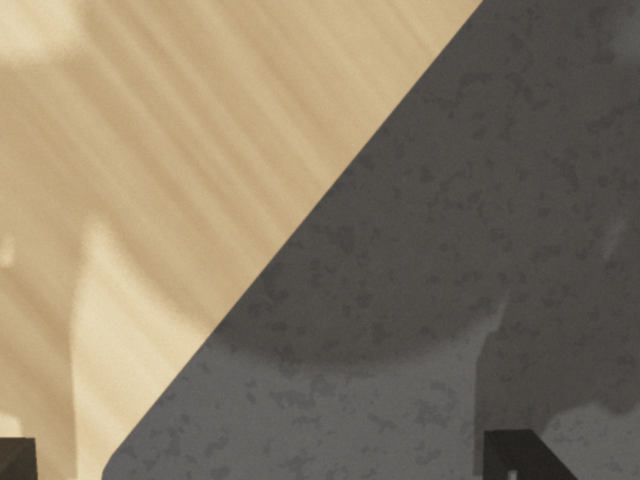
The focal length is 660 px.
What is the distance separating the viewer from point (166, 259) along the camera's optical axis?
0.435ft

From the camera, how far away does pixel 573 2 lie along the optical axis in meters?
0.126

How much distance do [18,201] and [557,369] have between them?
0.113 meters

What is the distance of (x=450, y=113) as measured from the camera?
0.422 ft

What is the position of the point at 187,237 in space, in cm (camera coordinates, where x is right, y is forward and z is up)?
(-2.6, 13.2, 0.0)

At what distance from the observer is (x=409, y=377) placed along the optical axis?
136 mm

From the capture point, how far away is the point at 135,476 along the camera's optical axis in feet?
0.454

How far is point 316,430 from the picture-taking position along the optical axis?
13.7 centimetres

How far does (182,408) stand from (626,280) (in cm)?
9.4

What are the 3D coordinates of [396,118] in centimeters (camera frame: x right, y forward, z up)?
(1.5, 12.9, 2.4)

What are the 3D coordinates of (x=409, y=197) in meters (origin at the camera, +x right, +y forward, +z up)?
(0.018, 0.131, 0.008)

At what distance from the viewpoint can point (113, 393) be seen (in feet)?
0.447

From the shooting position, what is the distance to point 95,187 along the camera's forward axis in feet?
0.429

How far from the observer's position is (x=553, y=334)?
0.441ft

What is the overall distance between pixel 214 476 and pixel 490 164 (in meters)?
0.085

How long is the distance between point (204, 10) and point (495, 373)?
0.092 metres

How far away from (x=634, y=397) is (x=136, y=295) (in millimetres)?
104
